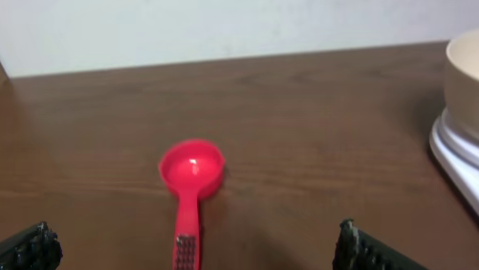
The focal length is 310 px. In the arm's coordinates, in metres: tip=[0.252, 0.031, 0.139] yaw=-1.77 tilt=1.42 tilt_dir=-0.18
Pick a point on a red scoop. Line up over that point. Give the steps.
Red scoop: at (191, 167)
Where the gripper would land: below the picture
Error right in the picture: about -0.028 m
Error up in the picture: about 0.203 m
Picture right, in the arm's axes = (cos(yaw), sin(yaw)) = (cos(-1.77), sin(-1.77)) = (-0.198, -0.980)
Picture up, in the arm's axes = (-sin(yaw), cos(yaw)) = (0.980, -0.198)
Move = error right * picture right + error up * picture up = -0.028 * (-0.198, -0.980) + 0.203 * (0.980, -0.198) = (0.204, -0.013) m
Goal = tip + move = (0.252, 0.031) + (0.204, -0.013) = (0.456, 0.018) m
Distance to move = sqrt(0.204^2 + (-0.013)^2) = 0.204 m
Already lined up (within 0.02 m)? 0.204 >= 0.02, so no
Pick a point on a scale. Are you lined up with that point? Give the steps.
Scale: at (471, 163)
Where the gripper would land: below the picture
Error right in the picture: about 0.221 m
Error up in the picture: about 0.146 m
Picture right, in the arm's axes = (cos(yaw), sin(yaw)) = (cos(-1.77), sin(-1.77)) = (-0.198, -0.980)
Picture up, in the arm's axes = (-sin(yaw), cos(yaw)) = (0.980, -0.198)
Move = error right * picture right + error up * picture up = 0.221 * (-0.198, -0.980) + 0.146 * (0.980, -0.198) = (0.099, -0.245) m
Goal = tip + move = (0.252, 0.031) + (0.099, -0.245) = (0.351, -0.214) m
Distance to move = sqrt(0.099^2 + (-0.245)^2) = 0.264 m
Lined up (within 0.02 m)? 0.264 >= 0.02, so no
